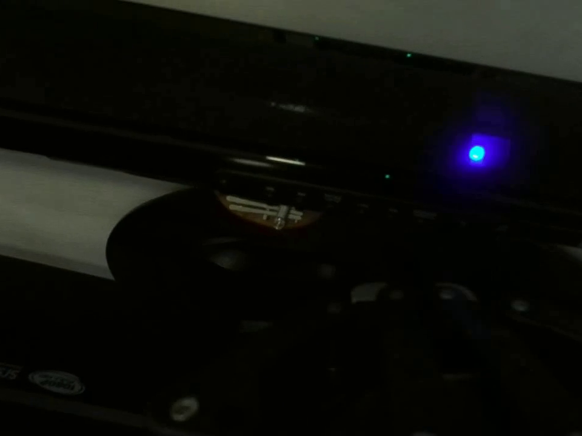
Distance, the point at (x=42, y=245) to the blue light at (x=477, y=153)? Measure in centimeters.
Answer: Around 33 cm, point to point.
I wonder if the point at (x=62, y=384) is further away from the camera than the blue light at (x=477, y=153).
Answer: yep
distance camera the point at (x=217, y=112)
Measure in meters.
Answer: Roughly 0.19 m.
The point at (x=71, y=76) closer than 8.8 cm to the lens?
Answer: nope
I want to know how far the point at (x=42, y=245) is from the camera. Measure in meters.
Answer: About 0.37 m from the camera.
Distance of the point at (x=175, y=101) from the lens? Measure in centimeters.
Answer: Roughly 19 cm.
